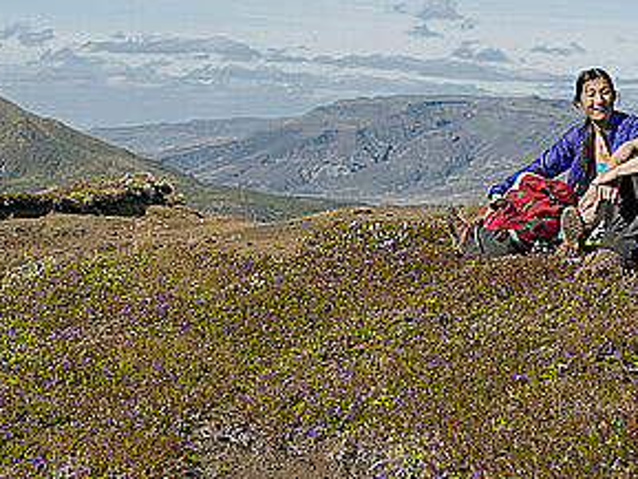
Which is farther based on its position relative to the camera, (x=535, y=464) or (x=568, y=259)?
(x=568, y=259)

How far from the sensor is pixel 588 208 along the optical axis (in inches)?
515

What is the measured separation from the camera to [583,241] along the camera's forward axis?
1360 cm

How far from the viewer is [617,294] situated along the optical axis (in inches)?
495

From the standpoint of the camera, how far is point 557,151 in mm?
14355

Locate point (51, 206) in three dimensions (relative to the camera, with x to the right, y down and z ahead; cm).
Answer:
(-1014, -124, 3245)

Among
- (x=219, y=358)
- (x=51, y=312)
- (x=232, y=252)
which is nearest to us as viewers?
(x=219, y=358)

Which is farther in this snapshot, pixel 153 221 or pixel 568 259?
pixel 153 221

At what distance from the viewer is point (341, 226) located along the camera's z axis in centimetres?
2012

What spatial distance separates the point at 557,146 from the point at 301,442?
661cm

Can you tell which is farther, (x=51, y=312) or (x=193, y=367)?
(x=51, y=312)

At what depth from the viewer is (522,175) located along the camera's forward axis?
14.4m

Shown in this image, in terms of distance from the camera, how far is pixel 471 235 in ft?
50.3

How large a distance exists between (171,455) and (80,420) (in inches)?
58.7

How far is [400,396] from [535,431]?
1852mm

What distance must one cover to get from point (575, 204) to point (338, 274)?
12.9 feet

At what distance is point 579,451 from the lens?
29.3ft

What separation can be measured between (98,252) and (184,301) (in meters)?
10.4

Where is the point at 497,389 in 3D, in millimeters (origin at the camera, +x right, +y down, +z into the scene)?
(2011, 1716, 10572)

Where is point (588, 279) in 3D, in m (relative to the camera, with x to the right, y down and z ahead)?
(3.72, 0.55, 13.08)

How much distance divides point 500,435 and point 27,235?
2299cm

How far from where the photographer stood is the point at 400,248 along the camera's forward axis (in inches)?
644

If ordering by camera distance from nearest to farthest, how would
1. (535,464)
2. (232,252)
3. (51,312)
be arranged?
(535,464) < (51,312) < (232,252)
